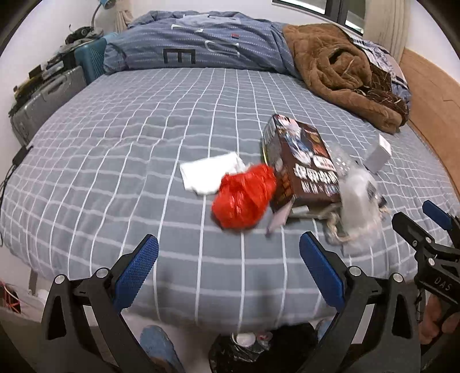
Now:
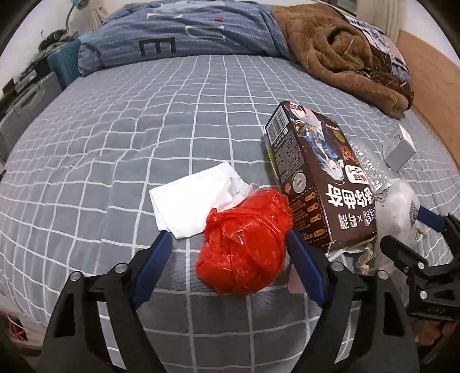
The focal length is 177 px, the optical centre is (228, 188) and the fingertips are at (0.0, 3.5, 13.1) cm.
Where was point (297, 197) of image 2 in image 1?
[278, 172]
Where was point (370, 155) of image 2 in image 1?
[342, 154]
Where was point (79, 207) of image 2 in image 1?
[121, 173]
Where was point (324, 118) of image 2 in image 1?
[305, 126]
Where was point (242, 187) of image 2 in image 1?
[243, 166]
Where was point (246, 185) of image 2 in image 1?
[246, 165]
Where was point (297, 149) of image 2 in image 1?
[279, 144]
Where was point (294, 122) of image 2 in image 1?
[279, 128]
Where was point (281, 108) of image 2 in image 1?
[272, 118]
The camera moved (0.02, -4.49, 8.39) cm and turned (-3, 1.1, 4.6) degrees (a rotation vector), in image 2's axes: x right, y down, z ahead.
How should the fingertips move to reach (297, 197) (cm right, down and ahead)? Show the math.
In image 1: (278, 172)
Lens distortion: small
Corrected for the turn = (278, 172) rotated by (3, -1.1, -4.6) degrees = (273, 159)
Disparity in y = 159 - 197 = -38 px
Pixels from centre = 159 - 188 = -29 px
Depth = (focal length * move down - pixels from centre * move ahead) / disparity = (177 * (-4.49) - (-29) * 8.39) / (-38) = (-794.73 - (-243.31)) / (-38) = -551.42 / (-38) = 14.5 cm
Right of the camera ≈ 6.0 cm
Down from the camera ≈ 0.8 cm
From the fingertips = (right, down, depth) - fingertips = (6.0, 0.8, 14.5) - (0.0, 3.5, 13.1) = (6.0, -2.7, 1.4) cm
Is that point where the fingertips would close? no
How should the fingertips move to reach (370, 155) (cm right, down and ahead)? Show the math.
In image 1: (342, 154)
Lens distortion: too large to triangulate
Depth by eye ≈ 17.9 cm
Right of the camera ≈ 19.2 cm
Down from the camera ≈ -4.5 cm
From the fingertips = (right, down, depth) - fingertips = (19.2, -4.5, 17.9) - (0.0, 3.5, 13.1) = (19.2, -8.0, 4.8) cm
Is that point where the fingertips would close? no
